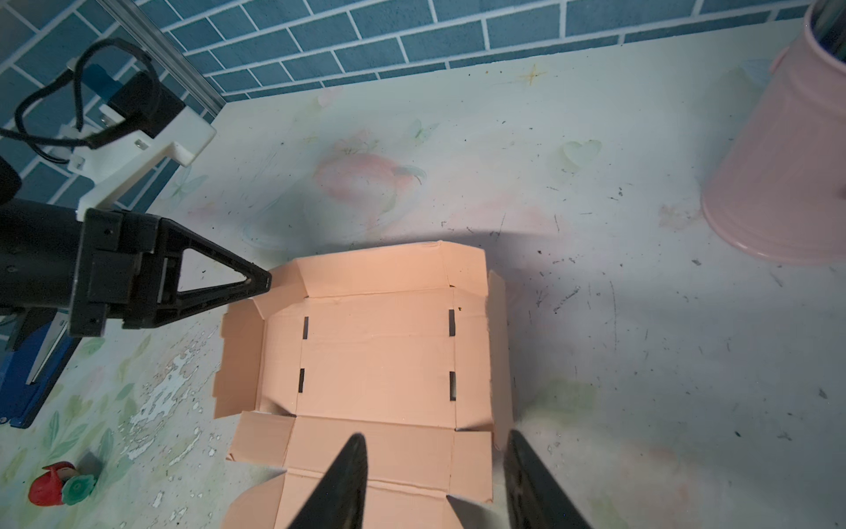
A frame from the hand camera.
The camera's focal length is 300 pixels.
A gripper heading camera-right to come level with the pink cup at pixel [773, 197] halts here. Which error is this, stopped short or overshot? -> stopped short
Do you disagree or agree: the gripper isn't to the left of the pink cup at pixel [773, 197] in the wrist camera image. -> disagree
